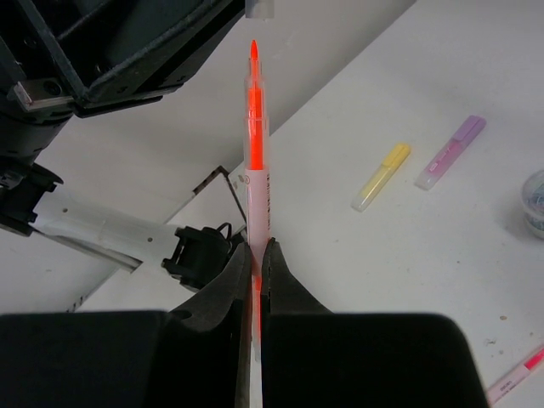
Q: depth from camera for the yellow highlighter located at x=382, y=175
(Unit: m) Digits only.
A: 0.486
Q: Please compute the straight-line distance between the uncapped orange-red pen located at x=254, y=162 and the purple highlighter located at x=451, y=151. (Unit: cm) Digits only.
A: 39.5
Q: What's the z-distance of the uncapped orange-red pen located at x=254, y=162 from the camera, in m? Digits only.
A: 0.128
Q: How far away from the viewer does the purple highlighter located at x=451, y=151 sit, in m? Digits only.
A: 0.436
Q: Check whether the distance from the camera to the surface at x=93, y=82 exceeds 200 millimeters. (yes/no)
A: No.
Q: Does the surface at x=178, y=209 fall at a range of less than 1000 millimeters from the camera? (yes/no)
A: Yes.
